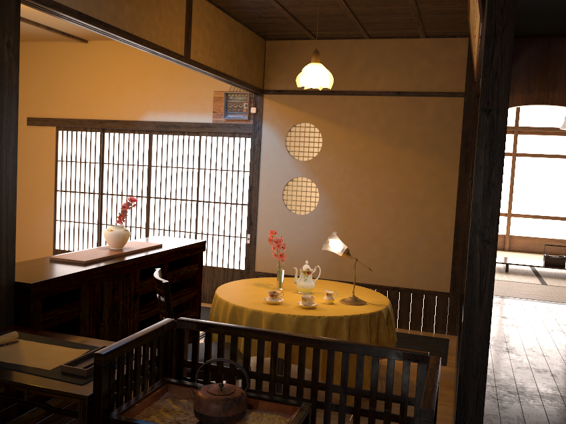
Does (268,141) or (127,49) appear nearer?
(268,141)

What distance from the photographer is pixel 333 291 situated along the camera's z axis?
15.3 feet

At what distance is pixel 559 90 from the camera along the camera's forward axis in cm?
572

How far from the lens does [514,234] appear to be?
1378 centimetres

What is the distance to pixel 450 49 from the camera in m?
5.99

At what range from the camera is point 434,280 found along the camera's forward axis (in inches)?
243

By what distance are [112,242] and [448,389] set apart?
277 cm

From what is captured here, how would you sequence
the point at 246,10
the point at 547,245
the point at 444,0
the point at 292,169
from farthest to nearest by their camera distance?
the point at 547,245, the point at 292,169, the point at 246,10, the point at 444,0

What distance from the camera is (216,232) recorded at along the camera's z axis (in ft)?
28.8

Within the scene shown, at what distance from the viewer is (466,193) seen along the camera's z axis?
6016 millimetres

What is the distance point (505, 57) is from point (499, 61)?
0.9 inches

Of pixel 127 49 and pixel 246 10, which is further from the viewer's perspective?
pixel 127 49

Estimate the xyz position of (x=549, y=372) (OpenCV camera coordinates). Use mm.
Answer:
(1685, 1014, 3763)

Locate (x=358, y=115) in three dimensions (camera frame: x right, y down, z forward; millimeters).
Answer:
(806, -1027, 6300)

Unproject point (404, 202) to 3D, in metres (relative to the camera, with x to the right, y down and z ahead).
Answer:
(1.27, -0.10, 6.21)

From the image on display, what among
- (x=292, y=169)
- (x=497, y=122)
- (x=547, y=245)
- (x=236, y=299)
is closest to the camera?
(x=497, y=122)

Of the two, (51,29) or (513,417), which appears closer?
(513,417)

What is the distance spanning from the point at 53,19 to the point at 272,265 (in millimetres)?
3526

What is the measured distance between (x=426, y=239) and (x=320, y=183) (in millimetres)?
1276

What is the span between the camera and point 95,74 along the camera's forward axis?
722 cm

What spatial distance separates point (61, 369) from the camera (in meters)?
2.37

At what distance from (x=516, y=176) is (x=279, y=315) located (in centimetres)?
1138

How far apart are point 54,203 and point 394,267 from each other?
4331mm
